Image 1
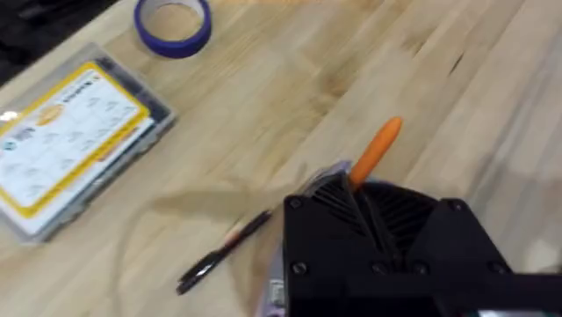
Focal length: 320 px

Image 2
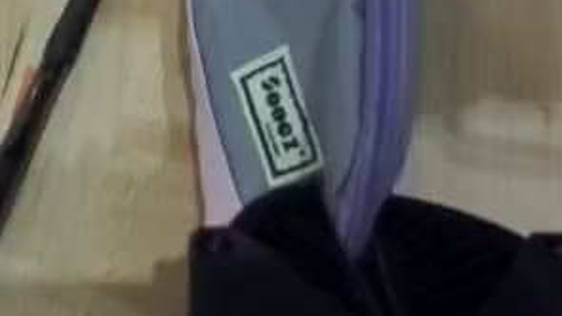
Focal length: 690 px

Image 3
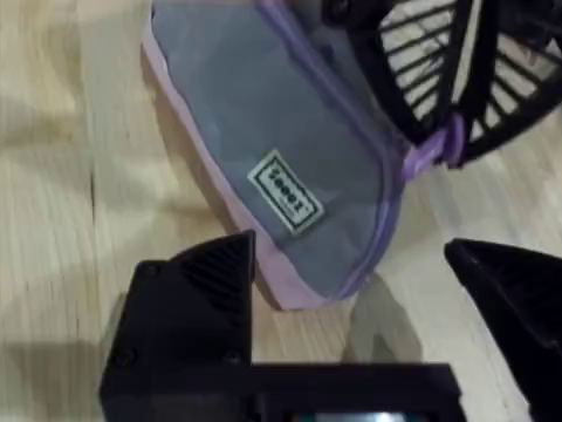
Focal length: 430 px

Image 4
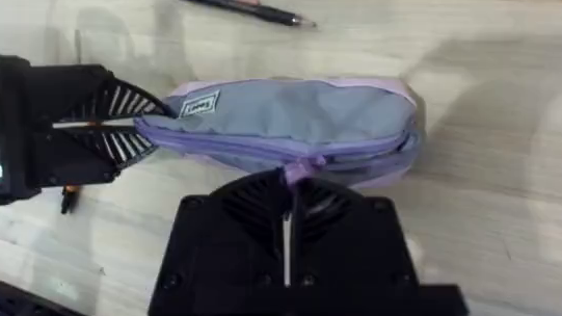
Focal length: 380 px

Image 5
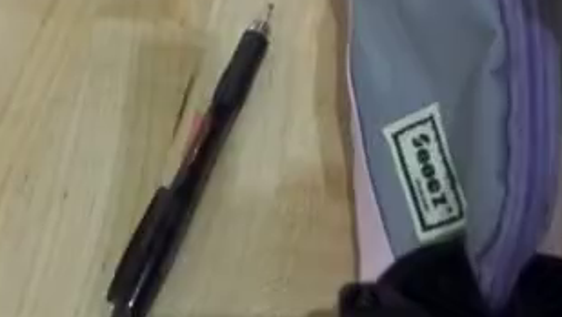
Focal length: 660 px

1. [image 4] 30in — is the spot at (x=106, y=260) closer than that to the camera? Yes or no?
Yes.
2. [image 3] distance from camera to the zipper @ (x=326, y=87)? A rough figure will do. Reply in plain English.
It's about 8in away.
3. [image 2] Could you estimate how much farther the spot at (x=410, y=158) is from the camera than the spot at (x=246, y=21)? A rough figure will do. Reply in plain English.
2in, approximately.
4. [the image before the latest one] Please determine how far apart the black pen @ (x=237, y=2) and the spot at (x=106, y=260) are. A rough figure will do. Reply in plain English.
Roughly 13in in a straight line.
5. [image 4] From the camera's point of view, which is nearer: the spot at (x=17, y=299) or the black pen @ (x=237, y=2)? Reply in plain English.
It looks like the black pen @ (x=237, y=2) is nearer.
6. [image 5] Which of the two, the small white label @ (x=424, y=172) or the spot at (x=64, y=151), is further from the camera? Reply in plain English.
The spot at (x=64, y=151) is further.
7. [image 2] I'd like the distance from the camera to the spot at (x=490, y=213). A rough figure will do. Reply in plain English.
About 11in from the camera.
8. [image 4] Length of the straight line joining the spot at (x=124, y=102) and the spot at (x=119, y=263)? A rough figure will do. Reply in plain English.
Best guess: 9in.
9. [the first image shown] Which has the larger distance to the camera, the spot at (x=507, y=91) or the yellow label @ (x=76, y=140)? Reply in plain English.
That would be the spot at (x=507, y=91).
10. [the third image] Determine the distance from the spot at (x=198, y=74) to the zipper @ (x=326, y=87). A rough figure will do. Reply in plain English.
Best guess: 3in.
